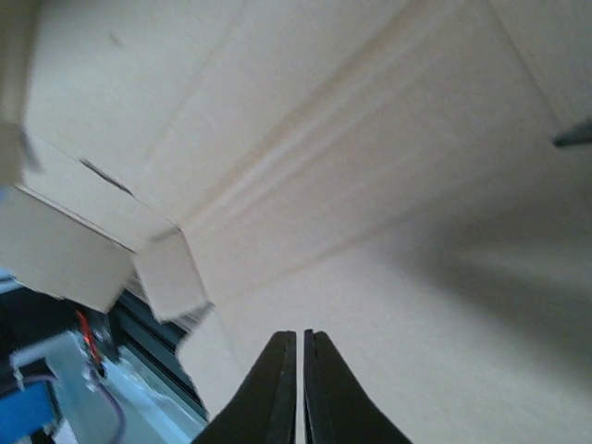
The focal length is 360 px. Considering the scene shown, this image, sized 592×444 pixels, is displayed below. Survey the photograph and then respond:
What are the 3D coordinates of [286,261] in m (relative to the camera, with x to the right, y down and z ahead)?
(-0.003, 0.017, 0.157)

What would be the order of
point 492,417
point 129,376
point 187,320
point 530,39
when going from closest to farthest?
point 530,39 < point 492,417 < point 187,320 < point 129,376

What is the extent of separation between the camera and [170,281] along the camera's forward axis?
220mm

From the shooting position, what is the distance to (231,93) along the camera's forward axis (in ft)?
0.481

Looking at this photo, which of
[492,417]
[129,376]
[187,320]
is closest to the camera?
[492,417]

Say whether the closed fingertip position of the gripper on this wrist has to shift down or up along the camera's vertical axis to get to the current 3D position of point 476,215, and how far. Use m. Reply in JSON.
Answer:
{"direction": "up", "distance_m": 0.036}

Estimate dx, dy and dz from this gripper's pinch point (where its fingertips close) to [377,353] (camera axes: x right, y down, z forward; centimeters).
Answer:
(3.0, 1.5, 4.1)

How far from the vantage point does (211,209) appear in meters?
0.186

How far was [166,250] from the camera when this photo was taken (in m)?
0.225

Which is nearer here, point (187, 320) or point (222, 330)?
point (222, 330)

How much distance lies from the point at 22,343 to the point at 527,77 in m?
0.434

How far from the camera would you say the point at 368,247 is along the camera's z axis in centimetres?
12.7

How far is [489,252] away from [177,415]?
275mm

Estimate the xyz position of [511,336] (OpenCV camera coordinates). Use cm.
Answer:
(6.2, 3.3, 10.2)

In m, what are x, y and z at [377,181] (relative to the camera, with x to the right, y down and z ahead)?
(0.027, -0.013, 0.118)

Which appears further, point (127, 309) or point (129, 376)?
point (129, 376)

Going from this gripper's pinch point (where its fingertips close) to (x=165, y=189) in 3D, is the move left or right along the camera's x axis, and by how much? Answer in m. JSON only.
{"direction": "left", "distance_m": 0.073}

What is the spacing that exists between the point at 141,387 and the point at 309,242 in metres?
0.271

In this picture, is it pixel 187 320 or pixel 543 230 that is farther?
pixel 187 320

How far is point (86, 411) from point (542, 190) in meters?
0.635

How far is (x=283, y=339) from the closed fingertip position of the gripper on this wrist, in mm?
11

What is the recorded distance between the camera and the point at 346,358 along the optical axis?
14.8 cm

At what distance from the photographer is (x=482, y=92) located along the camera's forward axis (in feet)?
0.300

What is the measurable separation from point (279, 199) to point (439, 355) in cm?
8.3

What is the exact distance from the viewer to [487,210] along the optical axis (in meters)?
0.098

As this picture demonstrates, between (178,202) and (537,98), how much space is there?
6.70 inches

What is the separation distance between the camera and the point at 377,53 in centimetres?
10.7
